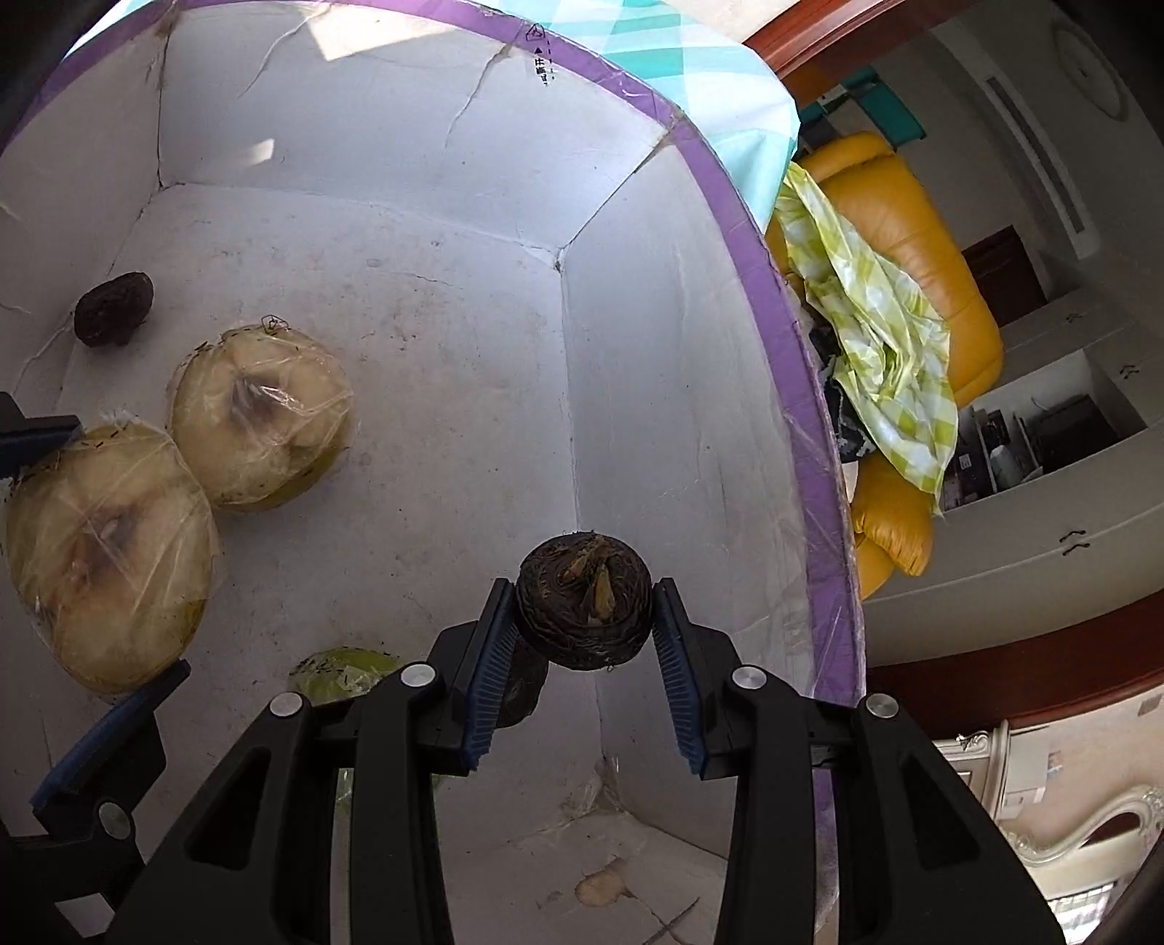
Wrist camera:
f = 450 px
Q: Is the dark brown round fruit @ 583,585's width bigger than 1 cm?
A: yep
Q: checking depth order, the yellow armchair or the dark brown round fruit @ 583,585 nearer the camera?
A: dark brown round fruit
